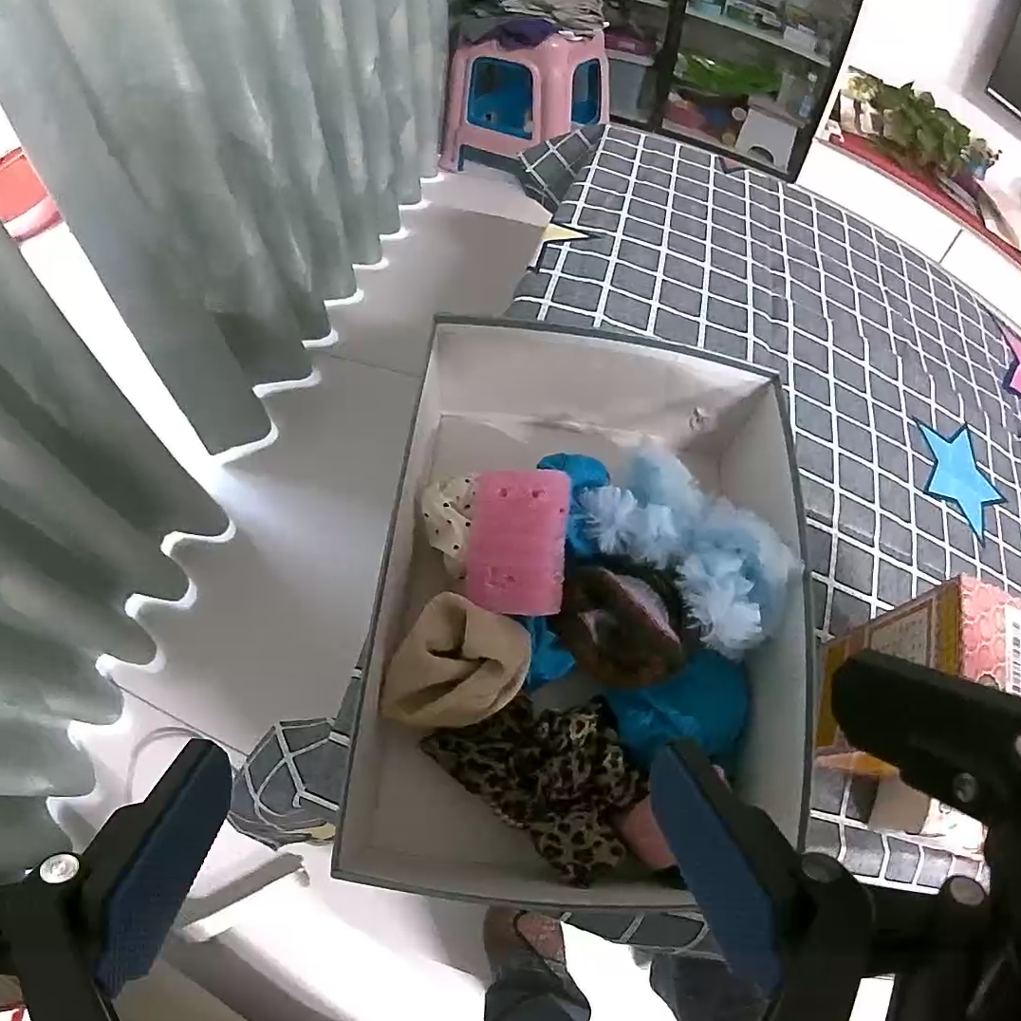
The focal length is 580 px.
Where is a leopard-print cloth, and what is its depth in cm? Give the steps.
Pixel: (549, 770)
Opposite edges: (504, 819), (602, 712)
Size in the image = √((602 - 504)² + (819 - 712)²) = 145 px
Physical size ≈ 7.2 cm
Depth = focal length · physical size / size in the image = 580 · 7.2 / 145 = 28.8 cm
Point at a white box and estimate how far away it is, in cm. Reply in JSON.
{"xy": [512, 394], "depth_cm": 34.7}
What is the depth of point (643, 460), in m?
0.295
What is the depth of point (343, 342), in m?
1.075
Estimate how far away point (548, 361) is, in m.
0.312
